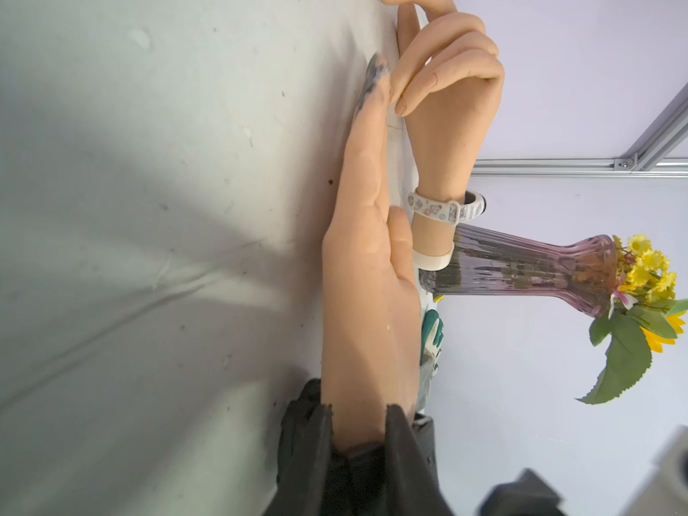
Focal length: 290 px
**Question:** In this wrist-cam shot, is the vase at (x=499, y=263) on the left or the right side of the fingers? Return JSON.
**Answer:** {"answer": "right"}

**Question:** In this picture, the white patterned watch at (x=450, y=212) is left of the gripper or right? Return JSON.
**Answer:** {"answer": "right"}

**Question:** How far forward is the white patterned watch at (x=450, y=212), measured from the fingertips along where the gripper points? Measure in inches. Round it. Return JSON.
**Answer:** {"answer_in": 7}

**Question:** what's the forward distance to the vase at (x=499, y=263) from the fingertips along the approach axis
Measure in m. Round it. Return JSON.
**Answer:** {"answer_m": 0.29}

